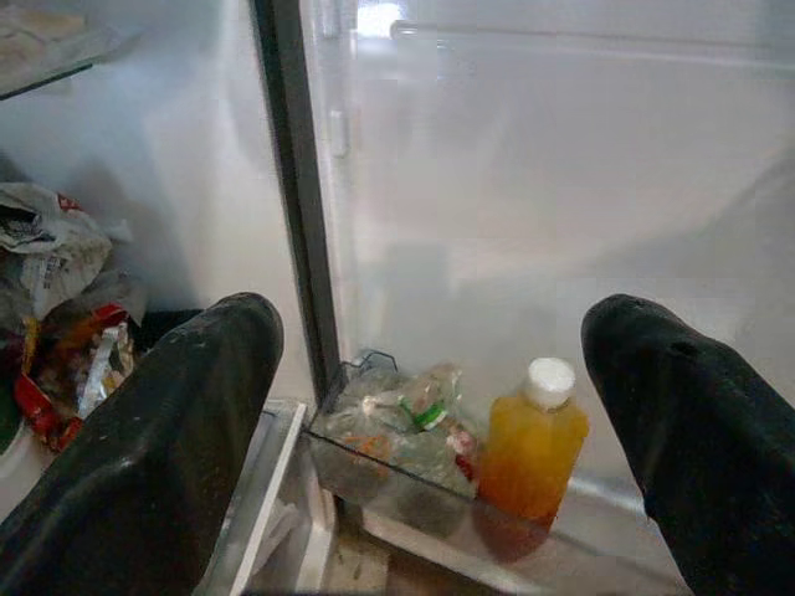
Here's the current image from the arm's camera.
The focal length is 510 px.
| width of the orange juice bottle in scene | 2.4 in |
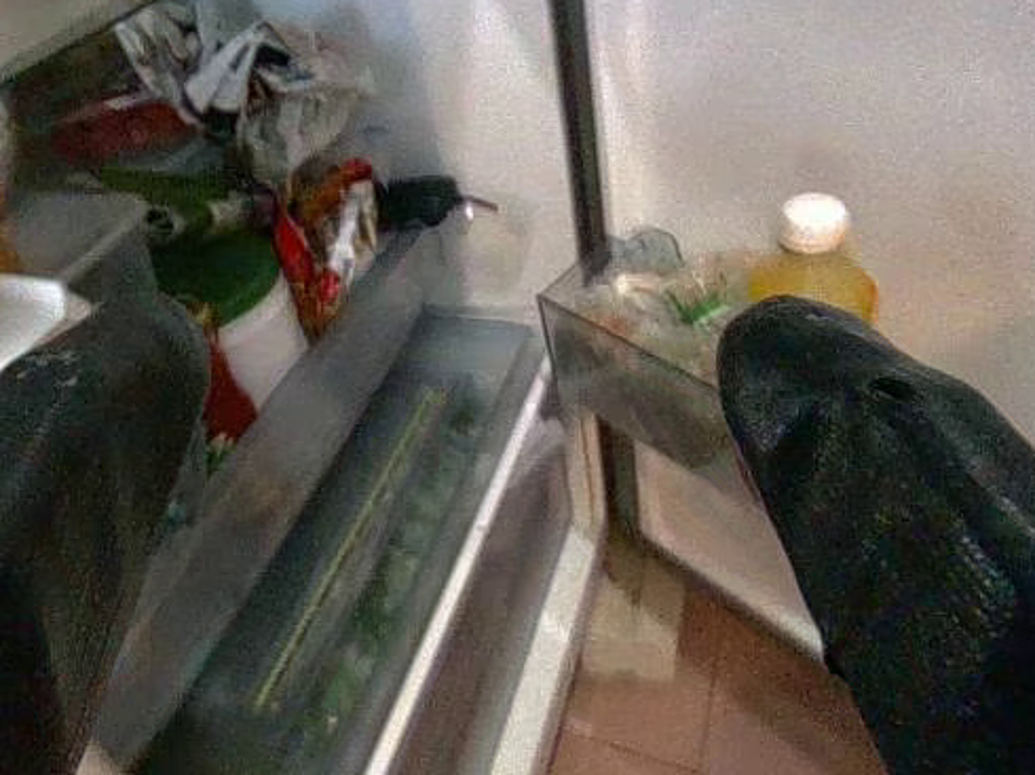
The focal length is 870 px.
| width of the cap in scene | 1.2 in |
